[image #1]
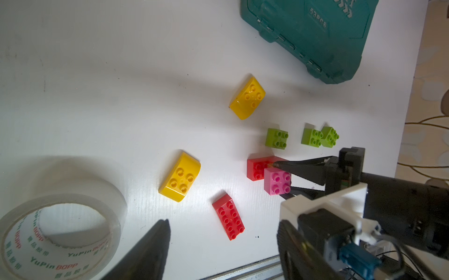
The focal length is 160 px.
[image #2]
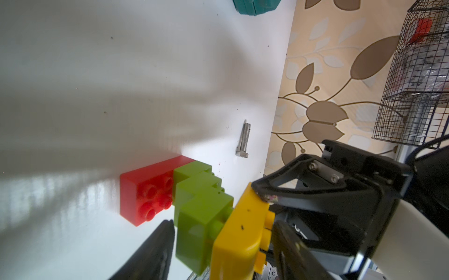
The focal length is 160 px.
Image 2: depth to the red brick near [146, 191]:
0.105 meters
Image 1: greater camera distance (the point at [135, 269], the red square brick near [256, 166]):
the red square brick near [256, 166]
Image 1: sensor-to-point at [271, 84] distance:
0.279 meters
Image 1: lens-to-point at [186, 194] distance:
0.240 meters
